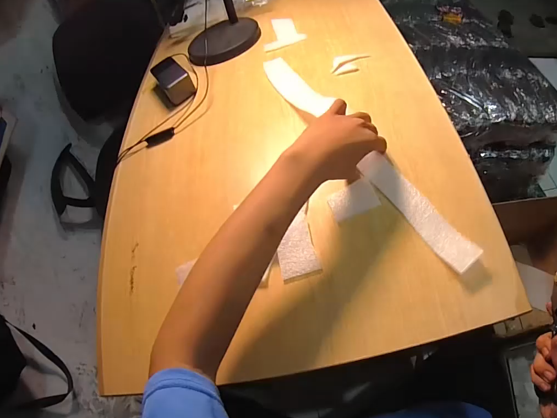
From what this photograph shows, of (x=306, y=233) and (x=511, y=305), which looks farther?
(x=306, y=233)

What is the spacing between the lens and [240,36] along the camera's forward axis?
0.673 meters

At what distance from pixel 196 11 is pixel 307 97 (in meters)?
0.575

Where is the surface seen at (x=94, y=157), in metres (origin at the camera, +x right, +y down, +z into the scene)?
(-0.722, -0.213, 1.160)

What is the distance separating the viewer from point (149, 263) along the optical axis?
461 millimetres

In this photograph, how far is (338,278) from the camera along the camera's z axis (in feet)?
1.236

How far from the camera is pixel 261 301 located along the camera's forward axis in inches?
15.27

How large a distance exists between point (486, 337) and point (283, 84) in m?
0.670

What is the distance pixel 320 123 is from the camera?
37.2 centimetres

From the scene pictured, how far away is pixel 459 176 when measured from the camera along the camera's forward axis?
0.399 metres

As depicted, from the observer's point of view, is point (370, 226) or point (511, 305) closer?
point (511, 305)

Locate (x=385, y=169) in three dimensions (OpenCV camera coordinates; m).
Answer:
(0.140, -0.055, 0.434)

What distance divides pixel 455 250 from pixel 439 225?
3.8cm

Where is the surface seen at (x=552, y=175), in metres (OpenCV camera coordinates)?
(1.236, -0.205, 1.182)

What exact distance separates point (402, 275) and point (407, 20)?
952 mm

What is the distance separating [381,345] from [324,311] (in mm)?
74

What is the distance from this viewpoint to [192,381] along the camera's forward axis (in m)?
0.240

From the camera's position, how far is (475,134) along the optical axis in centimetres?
66.1

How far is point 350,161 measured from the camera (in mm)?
364

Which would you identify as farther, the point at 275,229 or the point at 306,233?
the point at 306,233

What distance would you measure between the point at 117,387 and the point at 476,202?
53.3 centimetres
